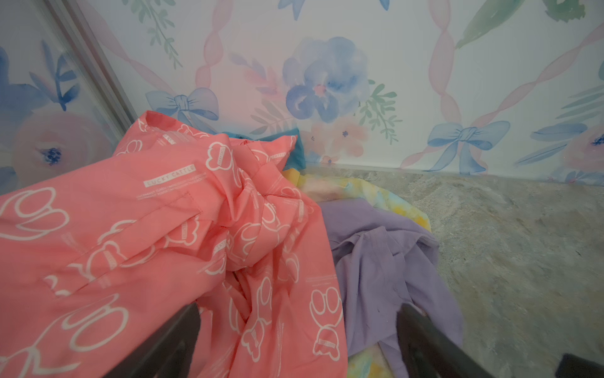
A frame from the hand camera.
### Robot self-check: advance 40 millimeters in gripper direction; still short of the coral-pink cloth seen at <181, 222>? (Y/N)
Y

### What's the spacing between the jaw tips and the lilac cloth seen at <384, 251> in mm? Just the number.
217

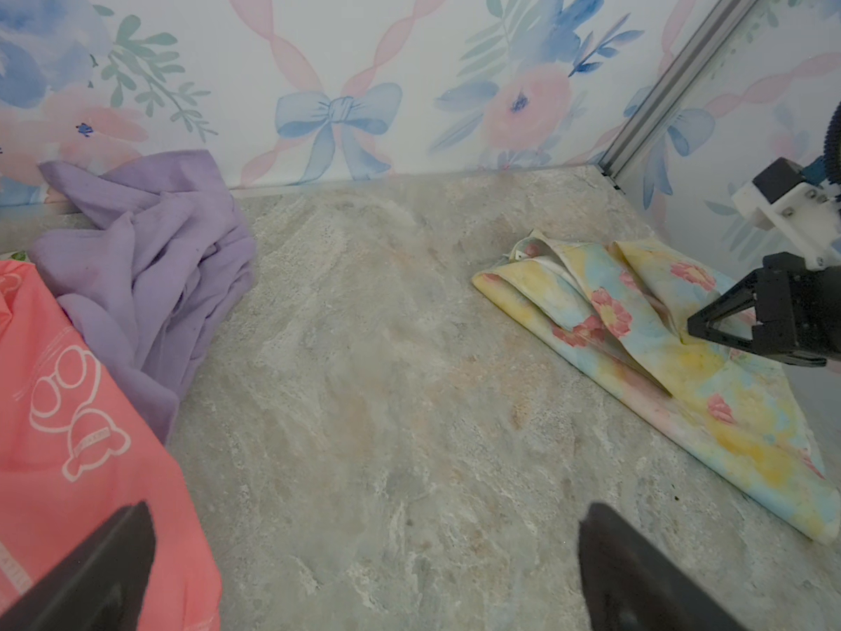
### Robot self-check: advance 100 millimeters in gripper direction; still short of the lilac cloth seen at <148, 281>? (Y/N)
Y

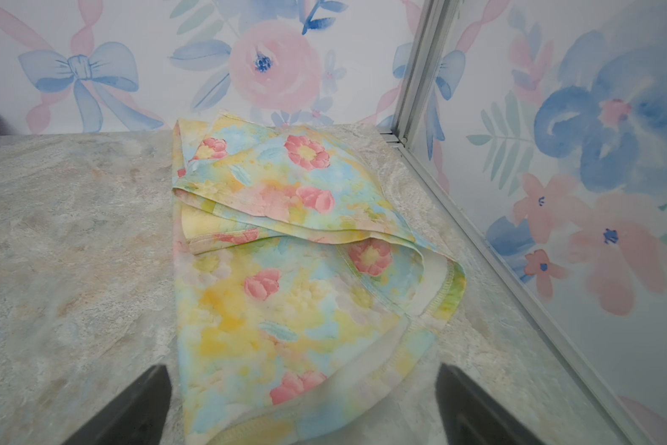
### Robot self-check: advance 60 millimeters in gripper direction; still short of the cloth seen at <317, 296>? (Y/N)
Y

